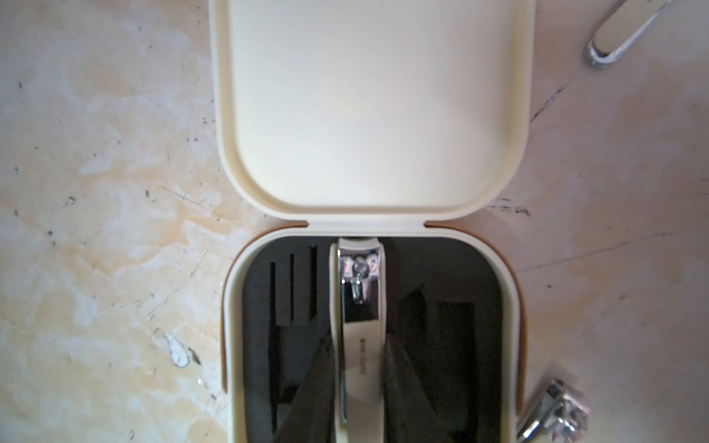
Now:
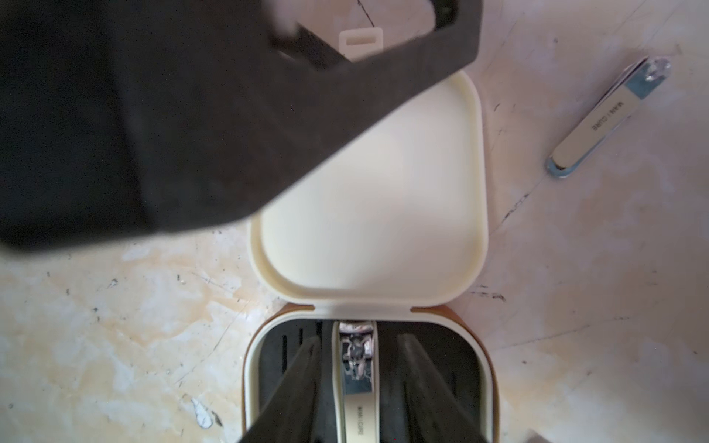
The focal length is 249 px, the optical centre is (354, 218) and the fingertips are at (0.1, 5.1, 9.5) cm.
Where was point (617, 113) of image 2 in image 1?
out of view
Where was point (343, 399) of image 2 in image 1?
[342, 327]
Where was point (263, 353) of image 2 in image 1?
[247, 281]
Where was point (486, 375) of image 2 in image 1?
[511, 298]
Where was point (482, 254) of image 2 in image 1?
[516, 155]
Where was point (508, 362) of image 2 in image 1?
[531, 287]
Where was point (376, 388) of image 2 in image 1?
[382, 316]
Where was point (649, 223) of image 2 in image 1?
[702, 123]
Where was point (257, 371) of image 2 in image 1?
[240, 301]
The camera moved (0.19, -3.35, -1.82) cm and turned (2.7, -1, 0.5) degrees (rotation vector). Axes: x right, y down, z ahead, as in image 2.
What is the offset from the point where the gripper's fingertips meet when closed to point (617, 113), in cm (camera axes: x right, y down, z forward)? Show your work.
Same point in image 1: out of view, so can't triangulate
Depth by eye ≈ 11.3 cm
Right of the camera ≈ 12.0 cm
Down from the camera ≈ -4.4 cm
Offset = (right, down, depth) − fingertips = (12.0, -4.4, 11.3) − (0.1, 5.1, 9.5) = (11.9, -9.5, 1.8) cm
Between the fingers? no
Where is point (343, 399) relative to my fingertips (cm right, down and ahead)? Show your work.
Same point in image 1: (342, 327)
Lens distortion: small, but non-square pixels can throw off triangulation
Depth by eye ≈ 10.8 cm
Right of the camera ≈ -0.5 cm
Down from the camera ≈ 7.3 cm
Offset = (right, down, depth) − fingertips = (-0.5, 7.3, 10.8) − (0.1, 5.1, 9.5) = (-0.6, 2.2, 1.3) cm
Between the fingers? no
